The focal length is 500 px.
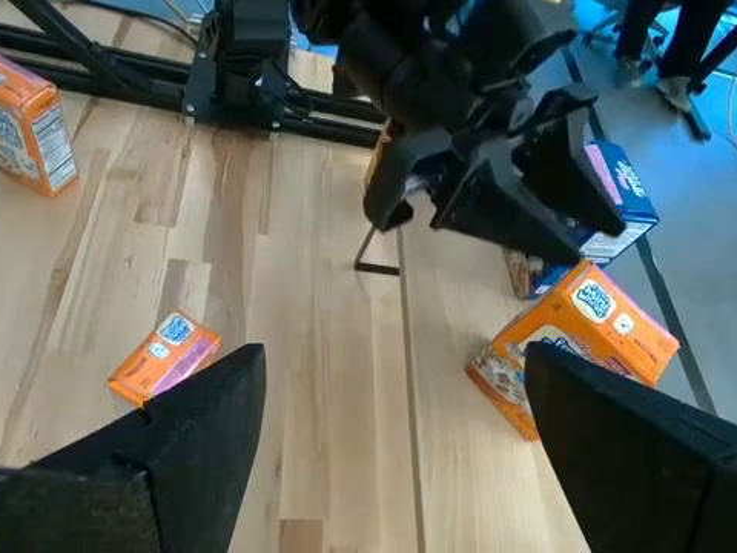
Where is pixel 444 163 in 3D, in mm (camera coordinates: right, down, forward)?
(38, -57, 252)

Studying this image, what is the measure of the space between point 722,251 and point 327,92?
233.3 cm

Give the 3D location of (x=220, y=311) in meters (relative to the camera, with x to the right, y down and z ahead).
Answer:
(-0.152, 0.035, 0.507)

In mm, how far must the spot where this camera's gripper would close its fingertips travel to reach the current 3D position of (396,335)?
448

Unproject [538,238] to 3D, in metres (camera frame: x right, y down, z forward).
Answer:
(0.089, -0.020, 0.262)

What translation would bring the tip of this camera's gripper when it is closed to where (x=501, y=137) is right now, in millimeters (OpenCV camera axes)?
(67, -98, 175)

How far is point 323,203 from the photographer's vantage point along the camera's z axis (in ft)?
2.037

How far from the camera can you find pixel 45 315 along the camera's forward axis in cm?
45.1

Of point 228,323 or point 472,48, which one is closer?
point 472,48

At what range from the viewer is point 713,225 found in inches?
94.32

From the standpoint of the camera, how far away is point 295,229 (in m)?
0.588

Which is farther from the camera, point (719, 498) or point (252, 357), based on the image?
point (252, 357)

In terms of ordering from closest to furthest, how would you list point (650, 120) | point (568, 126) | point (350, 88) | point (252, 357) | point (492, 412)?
point (252, 357), point (568, 126), point (350, 88), point (492, 412), point (650, 120)

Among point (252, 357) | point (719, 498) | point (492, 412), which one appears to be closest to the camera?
point (719, 498)

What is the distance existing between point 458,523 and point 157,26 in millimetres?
740

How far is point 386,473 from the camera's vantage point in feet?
1.544

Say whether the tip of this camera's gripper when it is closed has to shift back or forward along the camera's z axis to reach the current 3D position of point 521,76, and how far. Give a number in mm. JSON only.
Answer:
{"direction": "forward", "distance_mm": 163}

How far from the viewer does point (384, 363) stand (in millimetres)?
531

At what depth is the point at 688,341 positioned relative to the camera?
1933 mm

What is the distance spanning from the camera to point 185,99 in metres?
0.606

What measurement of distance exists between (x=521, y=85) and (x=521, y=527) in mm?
410

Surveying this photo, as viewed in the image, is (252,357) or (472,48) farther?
(472,48)

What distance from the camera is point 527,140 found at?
30.5cm

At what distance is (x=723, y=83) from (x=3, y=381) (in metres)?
4.085

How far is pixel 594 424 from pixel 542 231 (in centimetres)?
19.2

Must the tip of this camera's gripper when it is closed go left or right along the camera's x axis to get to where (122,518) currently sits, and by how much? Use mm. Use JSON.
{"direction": "left", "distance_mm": 35}

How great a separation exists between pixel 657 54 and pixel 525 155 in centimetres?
341.3
